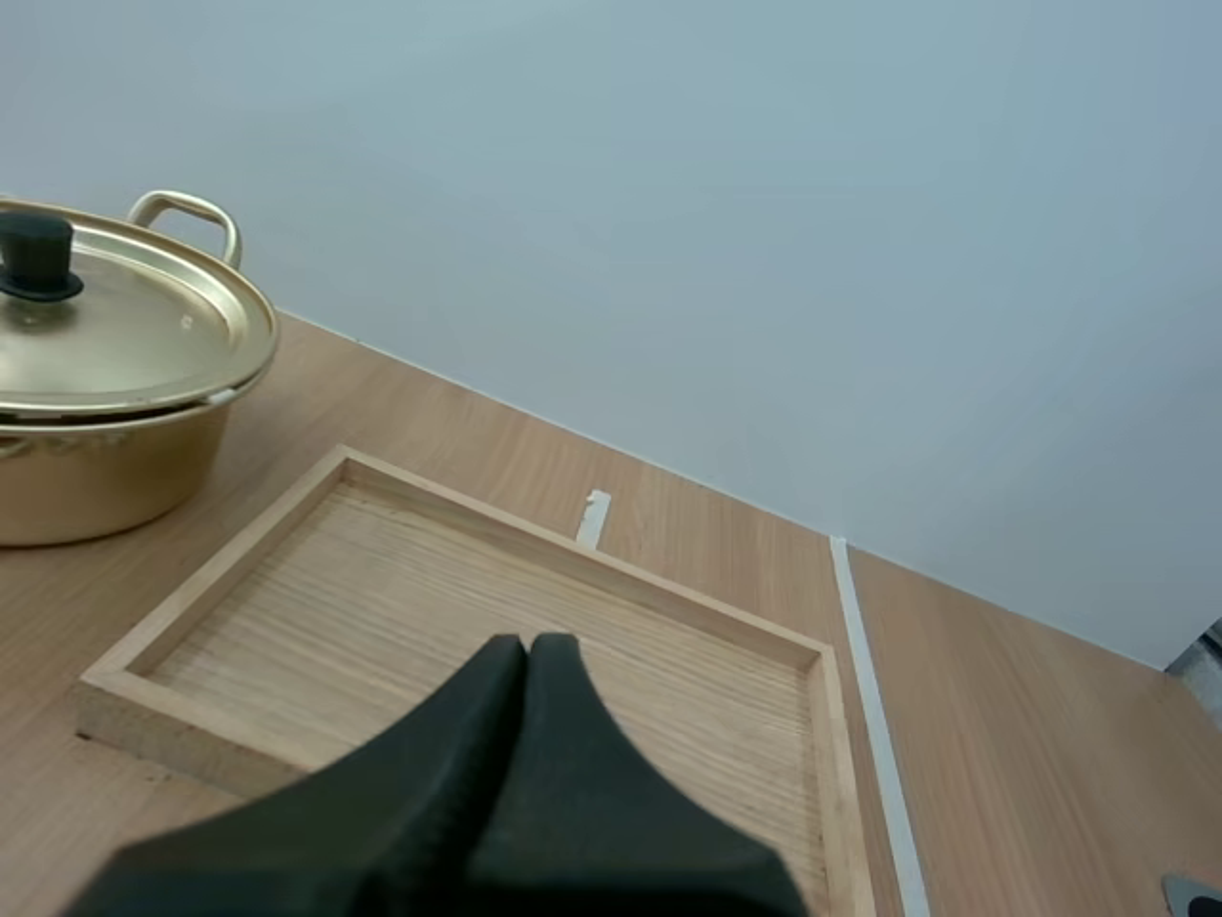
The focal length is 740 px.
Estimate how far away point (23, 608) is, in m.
0.251
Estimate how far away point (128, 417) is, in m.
0.246
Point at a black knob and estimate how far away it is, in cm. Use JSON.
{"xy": [35, 239], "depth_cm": 26.0}
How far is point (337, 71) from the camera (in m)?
0.413
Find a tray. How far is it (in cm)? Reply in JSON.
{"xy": [346, 602], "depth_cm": 29.5}
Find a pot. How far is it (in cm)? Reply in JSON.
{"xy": [138, 335], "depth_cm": 28.1}
